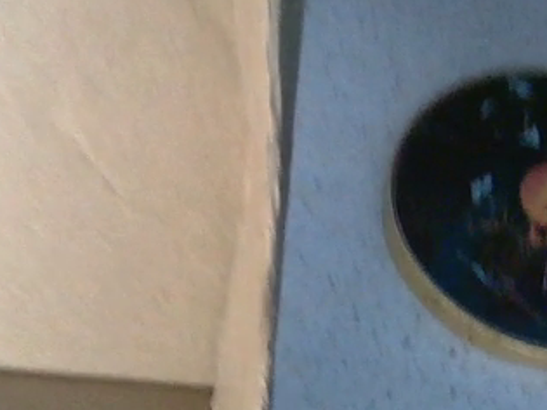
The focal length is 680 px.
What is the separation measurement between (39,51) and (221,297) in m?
0.077

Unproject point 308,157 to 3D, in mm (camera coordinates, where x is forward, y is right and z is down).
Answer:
(366, 17, -25)

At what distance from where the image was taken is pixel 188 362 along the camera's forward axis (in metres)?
0.190

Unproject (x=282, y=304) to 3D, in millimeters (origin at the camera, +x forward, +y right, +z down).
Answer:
(327, 3, 48)

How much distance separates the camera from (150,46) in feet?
0.461

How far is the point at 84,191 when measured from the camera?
160mm

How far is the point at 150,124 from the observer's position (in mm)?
151

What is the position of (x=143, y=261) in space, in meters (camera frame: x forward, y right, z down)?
(0.171, -0.033, 0.014)

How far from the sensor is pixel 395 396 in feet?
1.005

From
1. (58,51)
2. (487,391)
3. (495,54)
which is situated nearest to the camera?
(58,51)

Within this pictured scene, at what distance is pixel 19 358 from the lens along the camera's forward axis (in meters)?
0.189

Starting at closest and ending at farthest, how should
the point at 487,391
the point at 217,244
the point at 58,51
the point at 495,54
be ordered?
the point at 58,51, the point at 217,244, the point at 487,391, the point at 495,54

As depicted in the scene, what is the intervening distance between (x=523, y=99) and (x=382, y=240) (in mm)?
101

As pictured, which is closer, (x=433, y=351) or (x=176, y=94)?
(x=176, y=94)

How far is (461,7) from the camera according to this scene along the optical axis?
41.5 centimetres

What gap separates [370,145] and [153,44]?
0.792ft

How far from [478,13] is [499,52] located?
3.1cm

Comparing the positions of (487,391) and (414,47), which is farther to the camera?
(414,47)

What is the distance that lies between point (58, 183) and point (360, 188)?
220 millimetres

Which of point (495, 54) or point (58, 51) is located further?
point (495, 54)

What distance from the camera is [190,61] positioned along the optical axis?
0.468ft

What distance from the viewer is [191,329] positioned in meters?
0.184

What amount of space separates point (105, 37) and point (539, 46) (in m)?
0.323
